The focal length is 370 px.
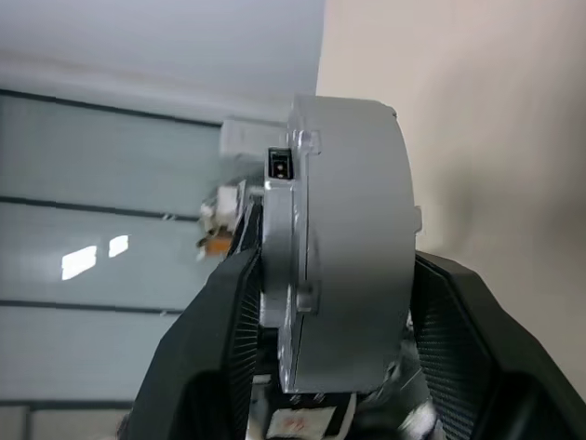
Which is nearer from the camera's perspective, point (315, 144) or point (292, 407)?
point (315, 144)

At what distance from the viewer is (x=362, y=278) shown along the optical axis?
0.08 metres

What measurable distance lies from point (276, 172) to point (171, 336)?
49 mm

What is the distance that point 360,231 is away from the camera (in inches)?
3.25

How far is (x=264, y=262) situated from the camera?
0.09 metres

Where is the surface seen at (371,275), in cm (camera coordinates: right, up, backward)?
(1.7, -1.2, -8.2)

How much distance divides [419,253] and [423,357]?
2.4cm

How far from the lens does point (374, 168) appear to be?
0.292ft

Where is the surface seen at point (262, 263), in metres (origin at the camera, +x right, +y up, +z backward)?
(-0.007, -0.011, -0.091)

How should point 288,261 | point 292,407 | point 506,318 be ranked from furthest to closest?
point 292,407 → point 288,261 → point 506,318

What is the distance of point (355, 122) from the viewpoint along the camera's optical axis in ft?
0.32

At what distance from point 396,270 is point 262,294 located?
0.03 meters

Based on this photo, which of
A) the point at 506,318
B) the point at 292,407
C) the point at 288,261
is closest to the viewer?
the point at 506,318

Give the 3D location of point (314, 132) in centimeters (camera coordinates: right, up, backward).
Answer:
(0.5, 2.2, -9.3)

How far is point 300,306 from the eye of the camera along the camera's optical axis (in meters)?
0.08

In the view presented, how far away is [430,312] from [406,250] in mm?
14

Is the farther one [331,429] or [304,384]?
[331,429]

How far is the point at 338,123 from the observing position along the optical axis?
0.317 ft

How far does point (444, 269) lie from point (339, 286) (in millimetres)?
22

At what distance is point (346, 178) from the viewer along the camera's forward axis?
8.7 centimetres

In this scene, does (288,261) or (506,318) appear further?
(288,261)

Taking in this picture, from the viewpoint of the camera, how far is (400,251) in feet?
0.27
